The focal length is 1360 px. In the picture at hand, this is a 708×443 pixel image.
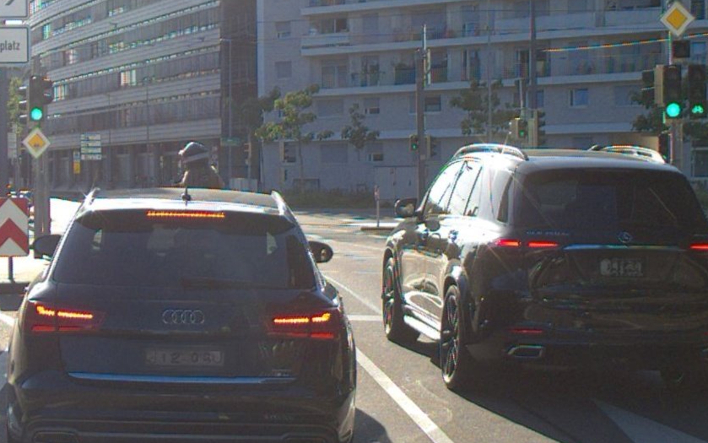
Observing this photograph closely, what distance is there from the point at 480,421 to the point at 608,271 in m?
1.37

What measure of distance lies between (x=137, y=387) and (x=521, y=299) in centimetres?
378

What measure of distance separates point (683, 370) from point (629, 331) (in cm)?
136

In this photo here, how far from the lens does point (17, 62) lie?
1880cm

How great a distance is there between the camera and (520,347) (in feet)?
31.2

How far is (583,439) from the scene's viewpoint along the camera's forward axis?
850 centimetres

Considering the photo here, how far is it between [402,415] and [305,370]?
8.43 ft

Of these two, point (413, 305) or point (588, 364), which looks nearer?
point (588, 364)

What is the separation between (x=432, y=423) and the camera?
29.0 ft

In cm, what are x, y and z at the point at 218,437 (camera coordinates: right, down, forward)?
(-64, 97, 645)

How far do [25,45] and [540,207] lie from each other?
442 inches

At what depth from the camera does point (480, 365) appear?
9.96m

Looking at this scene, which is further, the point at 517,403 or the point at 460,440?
the point at 517,403

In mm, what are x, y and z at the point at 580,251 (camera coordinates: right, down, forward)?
(1500, 188, 9327)

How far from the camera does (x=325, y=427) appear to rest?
6524mm

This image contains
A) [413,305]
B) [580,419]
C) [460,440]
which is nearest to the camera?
[460,440]

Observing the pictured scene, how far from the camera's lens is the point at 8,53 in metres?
18.8

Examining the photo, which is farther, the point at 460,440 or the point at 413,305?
the point at 413,305

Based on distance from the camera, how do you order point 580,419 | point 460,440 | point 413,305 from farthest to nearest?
point 413,305 > point 580,419 > point 460,440

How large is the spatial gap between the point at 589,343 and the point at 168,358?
3.84m

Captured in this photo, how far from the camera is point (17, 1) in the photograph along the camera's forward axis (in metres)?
18.8

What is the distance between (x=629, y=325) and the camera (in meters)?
9.39

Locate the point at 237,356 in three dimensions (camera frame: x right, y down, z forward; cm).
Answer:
(-56, 61, 652)
